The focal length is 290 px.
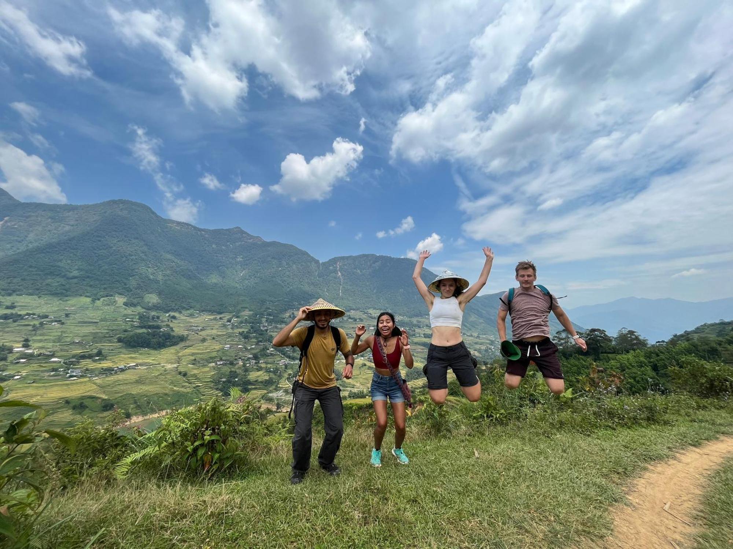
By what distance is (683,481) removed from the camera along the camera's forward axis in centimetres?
393

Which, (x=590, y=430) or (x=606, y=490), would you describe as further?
(x=590, y=430)

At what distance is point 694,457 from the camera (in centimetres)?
473

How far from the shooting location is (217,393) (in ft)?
14.3

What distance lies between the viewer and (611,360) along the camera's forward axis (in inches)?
1729

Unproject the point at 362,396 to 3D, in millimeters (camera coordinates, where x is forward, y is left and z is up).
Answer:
(42156, 553, -17621)

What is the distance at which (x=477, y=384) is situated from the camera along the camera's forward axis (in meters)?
5.18

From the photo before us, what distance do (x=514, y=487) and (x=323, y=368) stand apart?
2.89m

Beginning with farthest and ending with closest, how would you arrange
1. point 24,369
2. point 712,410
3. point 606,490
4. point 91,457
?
point 24,369
point 712,410
point 91,457
point 606,490

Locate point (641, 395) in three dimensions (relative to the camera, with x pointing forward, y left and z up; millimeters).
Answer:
(8430, -7895, -3481)

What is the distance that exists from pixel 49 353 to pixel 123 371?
2983 cm

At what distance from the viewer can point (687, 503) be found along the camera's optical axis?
3420 millimetres

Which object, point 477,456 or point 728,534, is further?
point 477,456

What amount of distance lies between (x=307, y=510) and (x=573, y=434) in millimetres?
5288

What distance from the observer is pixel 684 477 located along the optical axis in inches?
160

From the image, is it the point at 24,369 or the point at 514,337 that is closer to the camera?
the point at 514,337

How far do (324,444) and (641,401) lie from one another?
7729 mm

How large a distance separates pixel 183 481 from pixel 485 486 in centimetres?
396

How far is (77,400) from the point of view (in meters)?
45.9

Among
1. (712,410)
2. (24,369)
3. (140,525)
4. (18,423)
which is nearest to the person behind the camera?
(18,423)

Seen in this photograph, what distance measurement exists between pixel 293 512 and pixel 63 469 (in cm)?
358

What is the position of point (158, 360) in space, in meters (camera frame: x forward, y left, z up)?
(78.12, 55.40, -22.99)

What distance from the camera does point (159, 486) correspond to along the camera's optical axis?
378 centimetres
